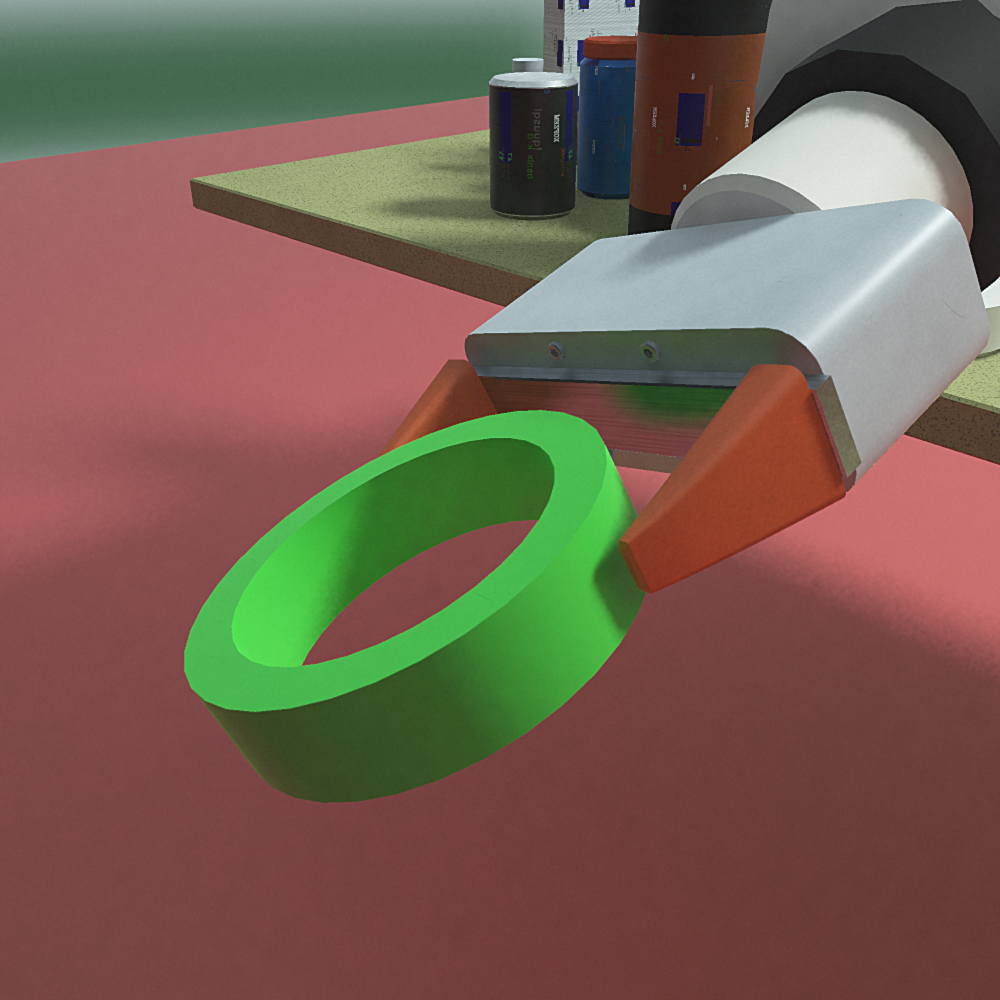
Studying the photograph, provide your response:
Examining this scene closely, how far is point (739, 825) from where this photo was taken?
3.850ft

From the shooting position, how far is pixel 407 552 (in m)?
0.262

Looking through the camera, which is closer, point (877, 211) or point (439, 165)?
point (877, 211)

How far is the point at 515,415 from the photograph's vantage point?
24.5cm

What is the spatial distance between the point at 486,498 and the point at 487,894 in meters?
0.936

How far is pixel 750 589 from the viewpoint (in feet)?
5.233

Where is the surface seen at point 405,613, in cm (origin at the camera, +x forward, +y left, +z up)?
(154.6, 14.1, -16.9)

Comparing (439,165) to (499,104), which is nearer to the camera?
(499,104)

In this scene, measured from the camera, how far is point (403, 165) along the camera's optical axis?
109.7cm

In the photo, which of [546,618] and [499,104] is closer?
[546,618]

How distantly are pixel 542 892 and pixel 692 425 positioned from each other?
0.967 m

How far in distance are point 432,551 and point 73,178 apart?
3.478 meters

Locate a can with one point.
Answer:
[533,144]

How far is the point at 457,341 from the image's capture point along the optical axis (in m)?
2.580

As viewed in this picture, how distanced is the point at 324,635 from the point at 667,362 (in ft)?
4.334

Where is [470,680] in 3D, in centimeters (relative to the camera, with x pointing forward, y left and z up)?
(17.8, 0.5, -3.1)

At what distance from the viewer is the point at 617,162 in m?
0.926

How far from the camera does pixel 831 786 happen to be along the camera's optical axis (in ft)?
4.022
